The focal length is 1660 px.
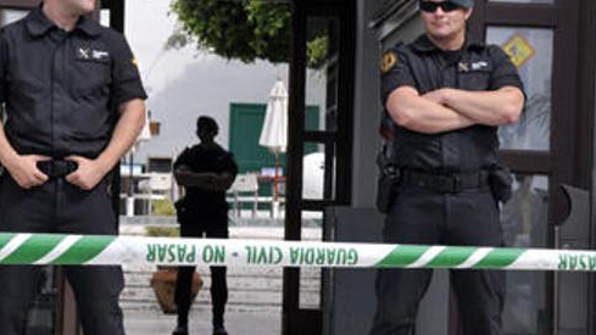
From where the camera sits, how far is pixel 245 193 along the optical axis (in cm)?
3157

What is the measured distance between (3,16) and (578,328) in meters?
2.75

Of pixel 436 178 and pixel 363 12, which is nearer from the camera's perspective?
pixel 436 178

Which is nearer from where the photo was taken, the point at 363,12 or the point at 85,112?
the point at 85,112

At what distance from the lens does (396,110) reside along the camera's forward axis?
628 cm

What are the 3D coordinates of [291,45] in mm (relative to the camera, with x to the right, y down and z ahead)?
(-47, -942, 12801)

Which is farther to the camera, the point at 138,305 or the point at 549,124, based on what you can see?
the point at 138,305

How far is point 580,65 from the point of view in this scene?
7.16 m

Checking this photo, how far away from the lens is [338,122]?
41.7 feet

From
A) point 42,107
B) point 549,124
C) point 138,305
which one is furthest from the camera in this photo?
point 138,305

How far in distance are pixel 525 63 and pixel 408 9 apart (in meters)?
2.51

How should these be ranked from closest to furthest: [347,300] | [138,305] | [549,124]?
[549,124] < [347,300] < [138,305]

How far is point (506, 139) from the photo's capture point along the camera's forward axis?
7243 mm

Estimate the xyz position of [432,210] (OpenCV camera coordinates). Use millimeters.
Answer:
(510, 162, 6304)

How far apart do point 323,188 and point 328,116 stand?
559 millimetres

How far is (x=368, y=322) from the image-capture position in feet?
36.2

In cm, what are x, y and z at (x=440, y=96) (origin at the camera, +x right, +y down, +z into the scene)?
(54, -27, 627)

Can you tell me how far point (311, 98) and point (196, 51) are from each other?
32091 millimetres

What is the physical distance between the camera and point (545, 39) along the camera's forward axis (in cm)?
723

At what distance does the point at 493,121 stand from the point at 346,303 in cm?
486

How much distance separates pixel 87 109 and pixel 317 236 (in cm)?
649

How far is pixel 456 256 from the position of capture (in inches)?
230

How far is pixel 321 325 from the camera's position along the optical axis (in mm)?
12697
